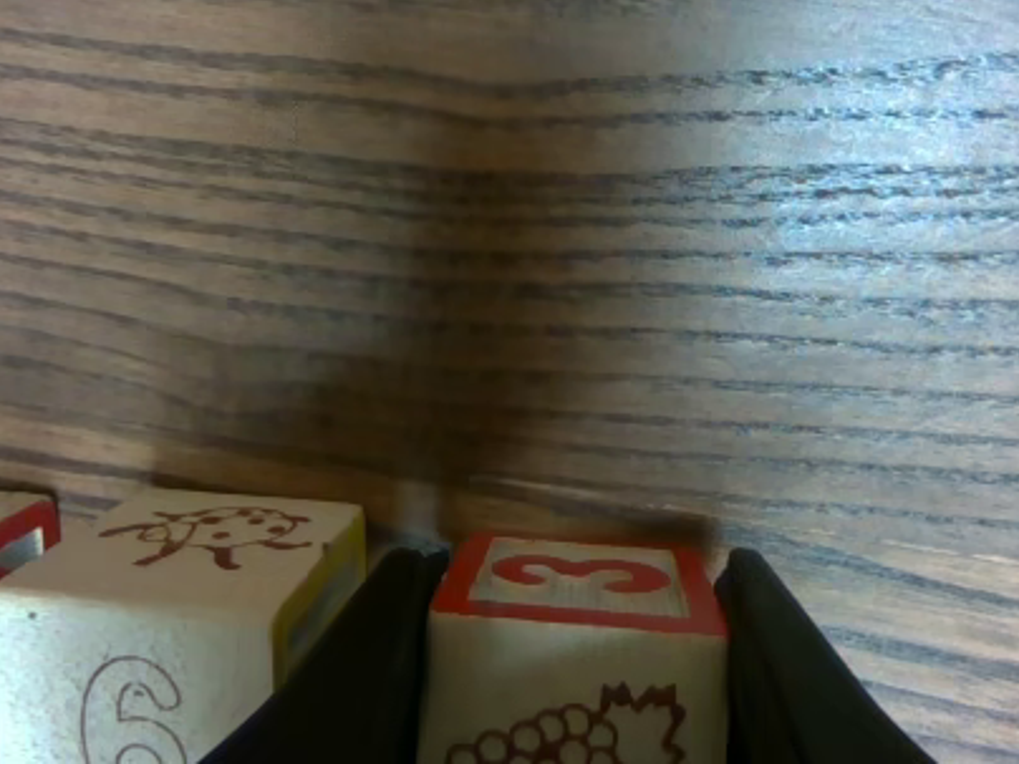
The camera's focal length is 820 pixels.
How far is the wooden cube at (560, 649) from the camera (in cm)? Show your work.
Actual size: about 2.8 cm
Edges: (430, 649), (725, 649)
Apparent size = 725 - 430 = 295 px
Distance from the camera = focal length * actual size / apparent size = 820 * 2.8 / 295 = 7.8 cm
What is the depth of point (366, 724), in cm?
6.4
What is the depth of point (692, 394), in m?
0.103
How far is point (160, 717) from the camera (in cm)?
8.2
